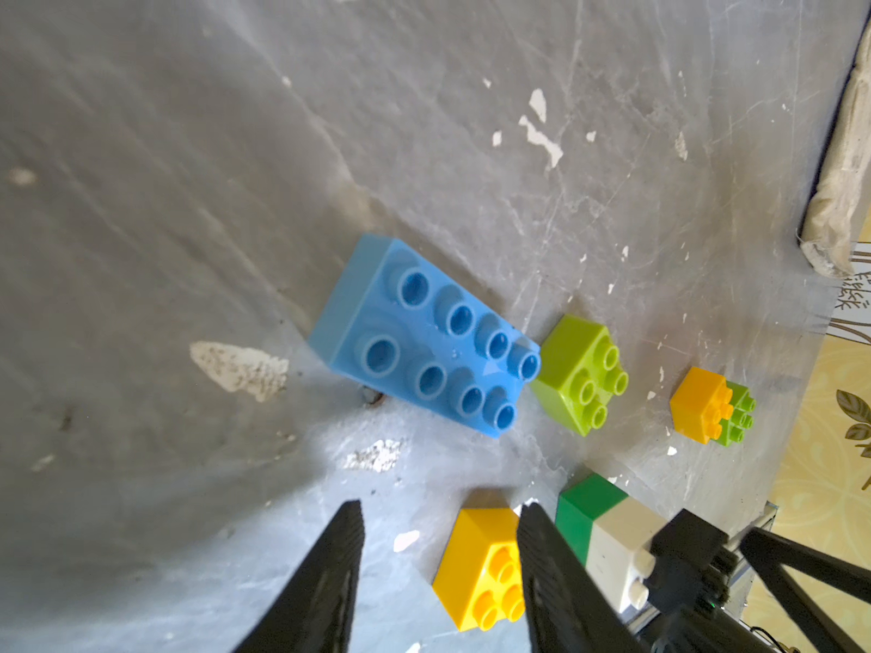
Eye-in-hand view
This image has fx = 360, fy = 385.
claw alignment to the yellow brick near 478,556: right by 2 centimeters / down by 4 centimeters
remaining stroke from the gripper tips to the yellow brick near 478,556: 2 centimeters
